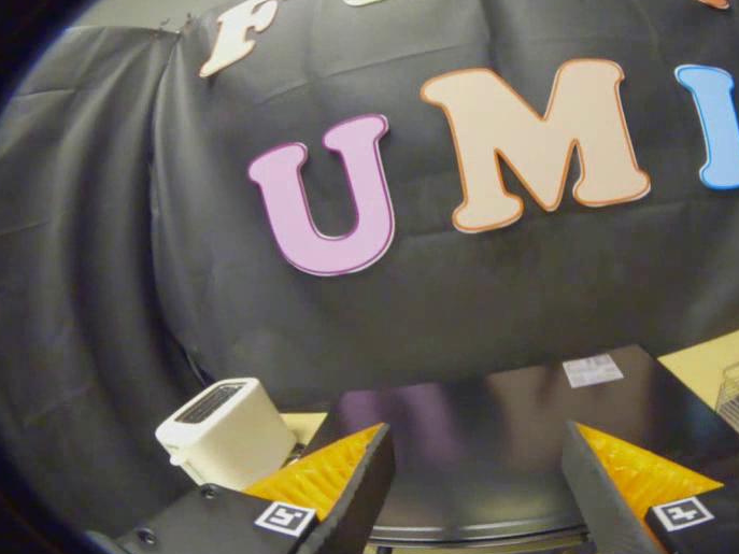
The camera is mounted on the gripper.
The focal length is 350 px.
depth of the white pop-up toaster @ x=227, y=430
Somewhere near 41.1 cm.

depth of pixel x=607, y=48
Somewhere near 39.5 cm.

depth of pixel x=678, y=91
Somewhere near 36.8 cm.

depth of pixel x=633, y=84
Somewhere near 39.7 cm.

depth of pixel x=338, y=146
Somewhere near 57.3 cm.

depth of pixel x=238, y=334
Somewhere near 74.2 cm.

